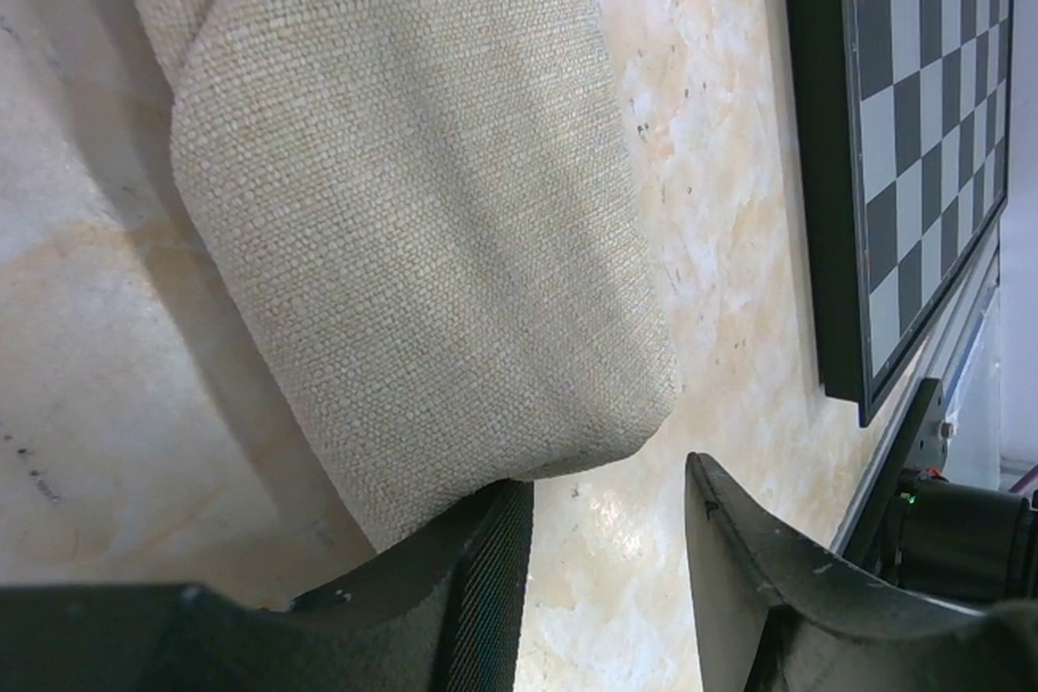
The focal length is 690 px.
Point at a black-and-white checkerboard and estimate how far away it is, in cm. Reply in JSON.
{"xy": [930, 51], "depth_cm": 29.3}
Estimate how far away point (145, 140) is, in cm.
9.0
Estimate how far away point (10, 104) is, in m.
0.08
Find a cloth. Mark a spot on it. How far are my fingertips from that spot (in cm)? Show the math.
Where the fingertips would meet: at (607, 471), depth ≈ 14.9 cm
Cloth: at (401, 158), depth ≈ 9.9 cm
Ahead = object depth − fingertip depth = 9.9 − 14.9 = -5.0 cm
Right of the fingertips ≈ -3.0 cm
Down from the fingertips ≈ -5.1 cm
Total distance = √(ahead² + right² + down²) = √((-5.0)² + (-3.0)² + (-5.1)²) = 7.7 cm
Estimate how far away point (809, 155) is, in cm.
24.5
